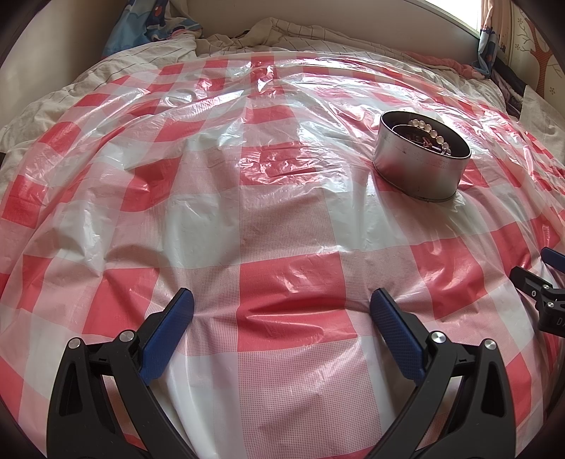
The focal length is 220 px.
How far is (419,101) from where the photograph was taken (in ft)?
1.082

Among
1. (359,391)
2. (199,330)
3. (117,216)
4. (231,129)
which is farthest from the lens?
(231,129)

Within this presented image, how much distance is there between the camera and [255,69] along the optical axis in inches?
14.67

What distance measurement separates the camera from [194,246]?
122mm

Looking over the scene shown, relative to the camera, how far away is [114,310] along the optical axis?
0.322 feet

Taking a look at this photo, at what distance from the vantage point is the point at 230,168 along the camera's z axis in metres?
0.156

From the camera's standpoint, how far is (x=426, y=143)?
0.534 feet

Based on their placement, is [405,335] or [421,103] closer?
[405,335]

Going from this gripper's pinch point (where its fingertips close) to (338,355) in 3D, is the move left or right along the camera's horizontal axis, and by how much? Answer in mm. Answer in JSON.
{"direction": "right", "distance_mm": 25}

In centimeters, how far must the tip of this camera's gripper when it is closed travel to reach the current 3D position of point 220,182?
8.3

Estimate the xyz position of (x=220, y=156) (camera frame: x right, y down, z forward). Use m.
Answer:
(-0.048, -0.059, 0.164)

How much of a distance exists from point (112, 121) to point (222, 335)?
33.8 cm

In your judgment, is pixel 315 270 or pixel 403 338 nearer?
pixel 403 338

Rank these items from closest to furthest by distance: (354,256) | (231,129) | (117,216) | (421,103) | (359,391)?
(359,391), (354,256), (117,216), (231,129), (421,103)

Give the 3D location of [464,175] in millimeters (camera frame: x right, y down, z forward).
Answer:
(204, -60, 171)

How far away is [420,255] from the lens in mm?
120

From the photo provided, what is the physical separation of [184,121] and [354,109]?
0.748ft

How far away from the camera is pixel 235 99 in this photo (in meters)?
0.288

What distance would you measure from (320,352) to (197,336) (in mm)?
59

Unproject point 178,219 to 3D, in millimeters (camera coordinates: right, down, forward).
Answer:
(-66, -7, 131)

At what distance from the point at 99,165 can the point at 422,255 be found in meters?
0.288

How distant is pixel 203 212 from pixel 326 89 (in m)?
0.312

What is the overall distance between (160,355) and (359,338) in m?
0.085

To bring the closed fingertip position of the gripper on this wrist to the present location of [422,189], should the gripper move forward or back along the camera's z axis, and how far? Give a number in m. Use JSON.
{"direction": "forward", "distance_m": 0.024}

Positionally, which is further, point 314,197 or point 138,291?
point 314,197

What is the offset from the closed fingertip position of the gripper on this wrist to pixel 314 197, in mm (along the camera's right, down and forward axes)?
(22, -57, 13)

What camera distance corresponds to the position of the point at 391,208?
0.145 metres
